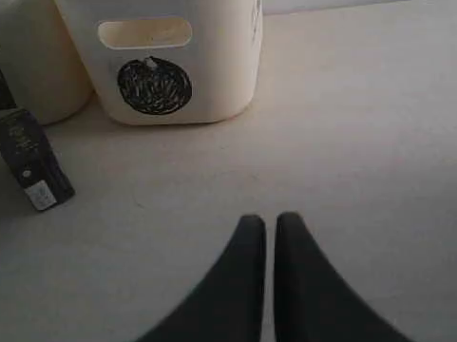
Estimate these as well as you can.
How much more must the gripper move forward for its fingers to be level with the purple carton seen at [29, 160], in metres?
About 0.238 m along the axis.
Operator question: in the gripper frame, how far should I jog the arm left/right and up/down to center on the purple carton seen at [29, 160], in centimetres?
It's 18.8 cm to the left and 8.5 cm down.
